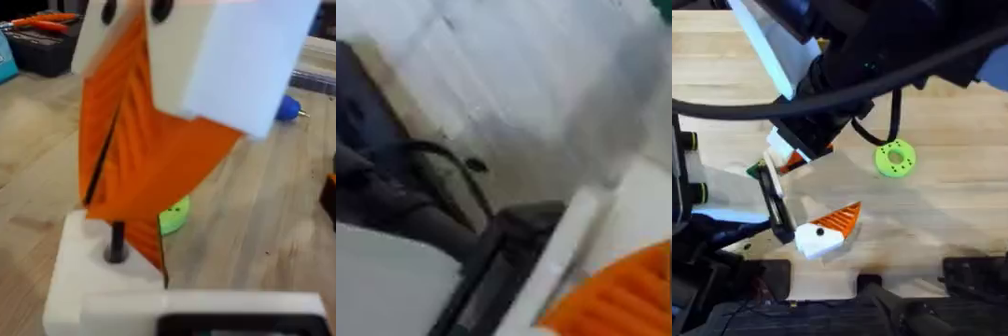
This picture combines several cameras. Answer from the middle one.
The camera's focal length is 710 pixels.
| pixel x=515, y=101 camera depth | 16.8 inches |
| pixel x=560, y=16 observed depth | 16.1 inches |
| 3D dist pixel x=416, y=305 to pixel x=465, y=123 | 9.1 inches |
| pixel x=416, y=305 observed depth | 8.9 inches |
| pixel x=515, y=101 → pixel x=653, y=327 length | 11.8 inches |
| pixel x=465, y=123 camera depth | 17.5 inches |
| pixel x=597, y=45 depth from viewpoint | 15.8 inches |
| Distance (pixel x=597, y=45, pixel x=560, y=16) | 1.1 inches |
